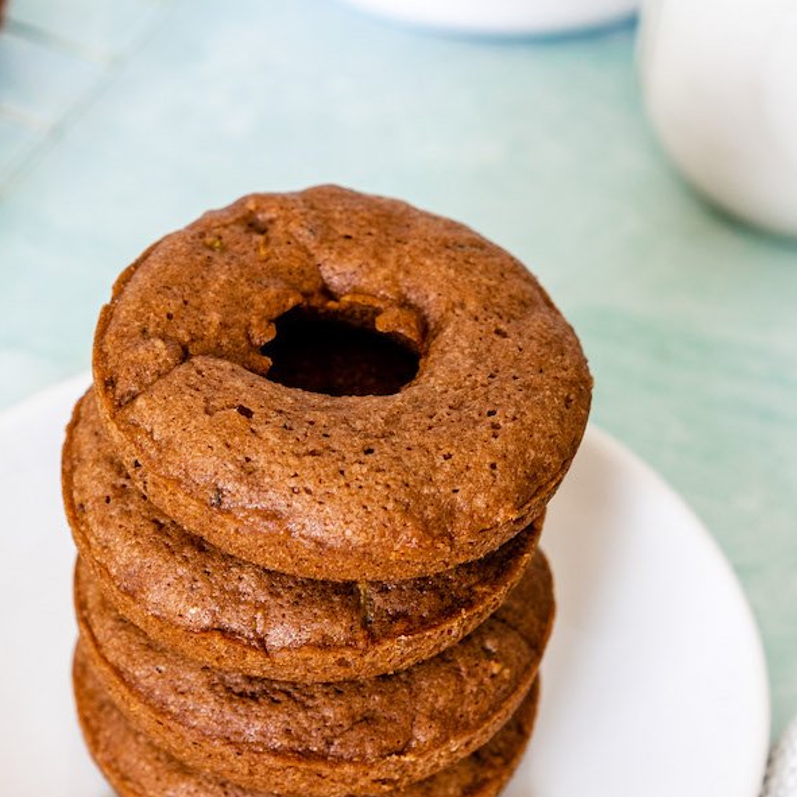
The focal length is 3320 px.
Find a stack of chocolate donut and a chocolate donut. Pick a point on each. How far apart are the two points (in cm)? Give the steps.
Stack of chocolate donut: at (318, 527), depth ≈ 51.1 cm
Chocolate donut: at (339, 383), depth ≈ 56.1 cm
Gap across the image ≈ 2.1 cm
Depth gap = 56.1 - 51.1 = 5.0 cm
Straight-line distance = √(gap across the image² + depth gap²) = √(2.1² + 5.0²) = 5.4 cm
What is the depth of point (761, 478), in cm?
65.9
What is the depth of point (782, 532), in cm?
64.9
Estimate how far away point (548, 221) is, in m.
0.714
